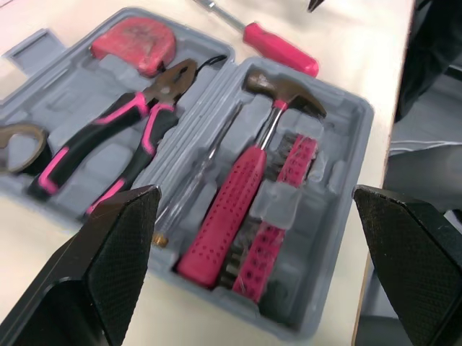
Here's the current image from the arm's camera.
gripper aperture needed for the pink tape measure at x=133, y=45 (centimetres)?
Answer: 6.2 centimetres
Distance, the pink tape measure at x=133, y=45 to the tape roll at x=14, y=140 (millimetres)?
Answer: 119 millimetres
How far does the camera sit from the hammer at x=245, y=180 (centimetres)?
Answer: 19.3 centimetres
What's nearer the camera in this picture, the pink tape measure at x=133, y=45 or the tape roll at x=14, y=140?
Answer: the tape roll
